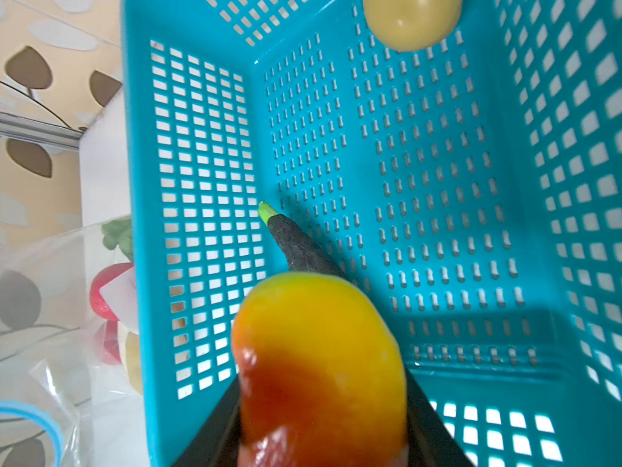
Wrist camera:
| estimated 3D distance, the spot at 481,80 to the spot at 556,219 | 88 millimeters. |
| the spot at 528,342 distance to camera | 141 millimeters. |
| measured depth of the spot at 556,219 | 122 millimeters. |
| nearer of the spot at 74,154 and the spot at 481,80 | The spot at 481,80. |
